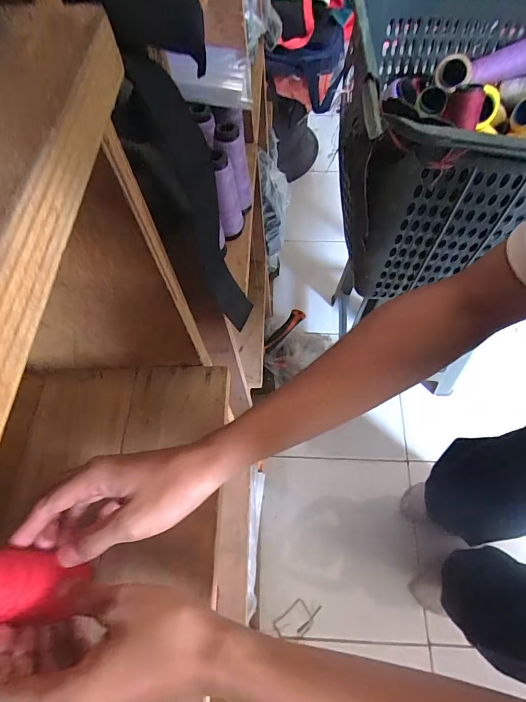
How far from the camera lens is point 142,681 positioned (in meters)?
0.215

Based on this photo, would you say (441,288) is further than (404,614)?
No

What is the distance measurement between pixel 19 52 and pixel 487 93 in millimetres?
664

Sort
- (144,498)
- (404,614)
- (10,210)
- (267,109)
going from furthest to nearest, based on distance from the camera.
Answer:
(267,109), (404,614), (144,498), (10,210)

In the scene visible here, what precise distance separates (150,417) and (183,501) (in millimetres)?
157

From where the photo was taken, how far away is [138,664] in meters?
0.218

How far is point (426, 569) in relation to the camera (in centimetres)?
86.5

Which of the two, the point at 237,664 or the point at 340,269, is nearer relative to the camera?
the point at 237,664

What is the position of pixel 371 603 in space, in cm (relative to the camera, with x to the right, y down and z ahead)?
(33.9, 78.2, 114.2)

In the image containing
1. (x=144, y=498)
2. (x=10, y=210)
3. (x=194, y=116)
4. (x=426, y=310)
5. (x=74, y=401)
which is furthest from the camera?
(x=194, y=116)

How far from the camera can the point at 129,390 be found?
42.1 cm

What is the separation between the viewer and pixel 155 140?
9.82 inches

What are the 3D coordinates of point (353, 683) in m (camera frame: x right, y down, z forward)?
(0.054, 0.198, 0.220)

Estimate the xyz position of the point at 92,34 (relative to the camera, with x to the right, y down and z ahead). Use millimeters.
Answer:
(-63, -116, 142)

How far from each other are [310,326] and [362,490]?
2.047ft

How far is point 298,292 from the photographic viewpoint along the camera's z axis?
4.125 ft

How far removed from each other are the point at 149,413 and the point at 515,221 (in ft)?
1.768

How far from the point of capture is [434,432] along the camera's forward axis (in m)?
0.989

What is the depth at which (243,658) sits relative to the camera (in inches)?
8.64

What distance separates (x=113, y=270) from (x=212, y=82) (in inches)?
12.76

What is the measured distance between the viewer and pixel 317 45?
1083mm

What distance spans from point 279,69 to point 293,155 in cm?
41.9

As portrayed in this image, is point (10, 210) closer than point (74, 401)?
Yes
